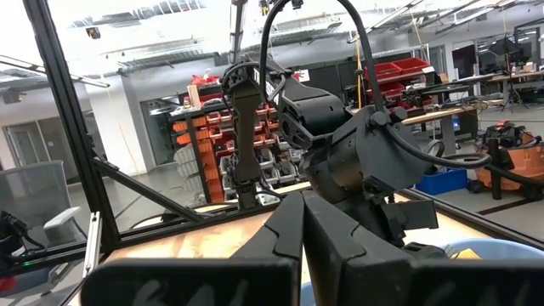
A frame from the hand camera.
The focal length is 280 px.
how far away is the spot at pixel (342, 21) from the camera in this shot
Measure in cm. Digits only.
443.5
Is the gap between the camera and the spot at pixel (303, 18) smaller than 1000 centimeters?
yes
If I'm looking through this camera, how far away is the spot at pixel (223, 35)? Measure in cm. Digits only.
434.8
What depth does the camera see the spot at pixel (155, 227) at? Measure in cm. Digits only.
71.1
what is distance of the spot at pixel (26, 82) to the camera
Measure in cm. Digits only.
411.6
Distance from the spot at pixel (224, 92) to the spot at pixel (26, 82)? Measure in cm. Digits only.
519.5
